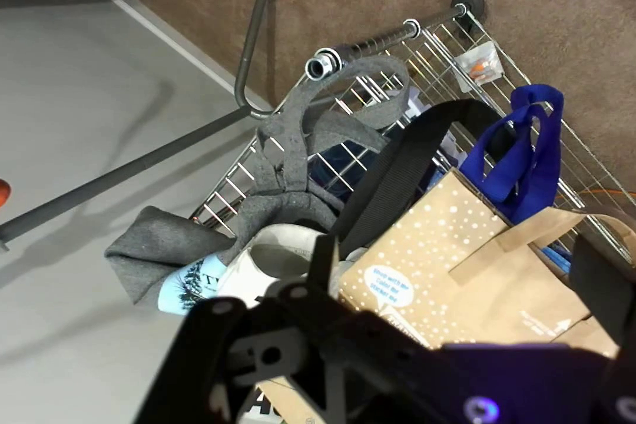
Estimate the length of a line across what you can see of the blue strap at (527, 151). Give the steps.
True size ~ 8.9 cm
Edge pixels: (492, 125), (559, 175)
Size in pixels = sqrt((559 - 492)**2 + (175 - 125)**2) = 84 px
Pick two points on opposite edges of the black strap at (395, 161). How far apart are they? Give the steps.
True size ~ 4.7 cm
Edge pixels: (383, 149), (418, 184)
Size in pixels = sqrt((418 - 383)**2 + (184 - 149)**2) = 49 px
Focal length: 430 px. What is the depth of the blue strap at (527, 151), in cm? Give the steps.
Depth = focal length * true size / size in pixels = 430 * 8.9 / 84 = 45.6 cm
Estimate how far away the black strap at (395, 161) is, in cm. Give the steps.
Depth = focal length * true size / size in pixels = 430 * 4.7 / 49 = 41.2 cm
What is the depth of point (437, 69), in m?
1.332
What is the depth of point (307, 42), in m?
1.438
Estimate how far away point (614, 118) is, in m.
1.273
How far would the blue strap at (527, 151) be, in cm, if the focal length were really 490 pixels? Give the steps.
Depth = focal length * true size / size in pixels = 490 * 8.9 / 84 = 51.9 cm
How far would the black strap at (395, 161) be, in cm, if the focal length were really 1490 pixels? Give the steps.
Depth = focal length * true size / size in pixels = 1490 * 4.7 / 49 = 142.9 cm
